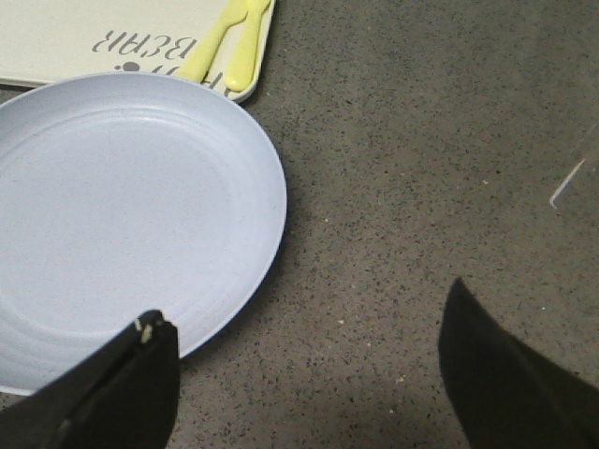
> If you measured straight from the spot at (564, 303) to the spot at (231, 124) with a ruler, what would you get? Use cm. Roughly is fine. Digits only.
24
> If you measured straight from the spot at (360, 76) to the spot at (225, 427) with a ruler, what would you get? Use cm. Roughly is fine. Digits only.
29
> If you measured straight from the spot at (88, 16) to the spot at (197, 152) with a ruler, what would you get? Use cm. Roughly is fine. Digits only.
19
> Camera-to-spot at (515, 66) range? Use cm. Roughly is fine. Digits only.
40
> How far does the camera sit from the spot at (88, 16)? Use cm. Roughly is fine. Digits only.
41
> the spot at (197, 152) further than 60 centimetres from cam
Nope
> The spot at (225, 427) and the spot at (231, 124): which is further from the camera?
spot at (231, 124)
